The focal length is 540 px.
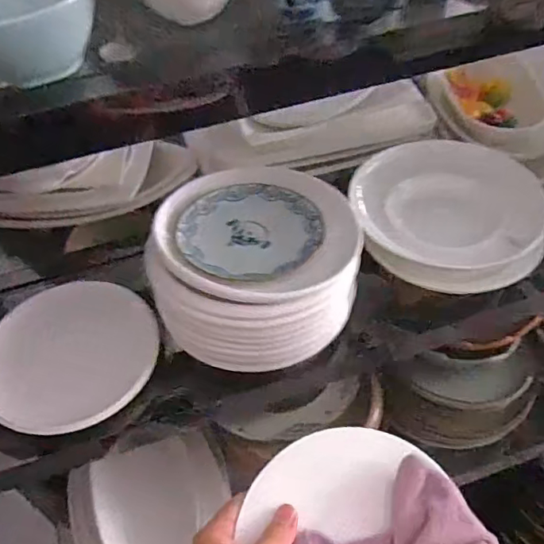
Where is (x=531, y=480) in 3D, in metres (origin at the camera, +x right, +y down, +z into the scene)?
(0.620, 0.499, 1.258)

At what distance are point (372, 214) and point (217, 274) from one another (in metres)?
0.26

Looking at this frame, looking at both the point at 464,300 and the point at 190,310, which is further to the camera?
the point at 464,300

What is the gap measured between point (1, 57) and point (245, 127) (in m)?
0.45

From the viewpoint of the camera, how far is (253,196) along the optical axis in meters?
0.70

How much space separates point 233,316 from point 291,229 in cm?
13.5

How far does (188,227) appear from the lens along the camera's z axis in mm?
650

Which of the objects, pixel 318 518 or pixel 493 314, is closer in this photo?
pixel 318 518

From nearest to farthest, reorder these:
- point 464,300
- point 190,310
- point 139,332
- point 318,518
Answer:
point 318,518 → point 190,310 → point 139,332 → point 464,300

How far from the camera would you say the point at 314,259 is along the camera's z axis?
2.020ft

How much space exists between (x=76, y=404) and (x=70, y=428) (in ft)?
0.09

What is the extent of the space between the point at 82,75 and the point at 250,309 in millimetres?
276

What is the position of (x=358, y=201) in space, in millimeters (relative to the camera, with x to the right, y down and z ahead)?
(114, -91, 722)

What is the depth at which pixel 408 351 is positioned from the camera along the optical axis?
0.83 metres

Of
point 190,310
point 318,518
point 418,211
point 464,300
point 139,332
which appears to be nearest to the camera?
point 318,518

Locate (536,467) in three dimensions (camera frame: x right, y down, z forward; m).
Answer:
(0.627, 0.464, 1.254)

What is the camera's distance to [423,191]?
74.1cm

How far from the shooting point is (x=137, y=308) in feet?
2.17

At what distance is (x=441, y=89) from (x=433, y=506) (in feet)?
2.50

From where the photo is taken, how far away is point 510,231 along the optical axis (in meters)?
0.70

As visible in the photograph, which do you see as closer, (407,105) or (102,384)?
(102,384)

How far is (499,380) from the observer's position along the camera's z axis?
0.90 meters

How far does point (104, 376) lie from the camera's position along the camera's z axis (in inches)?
25.21
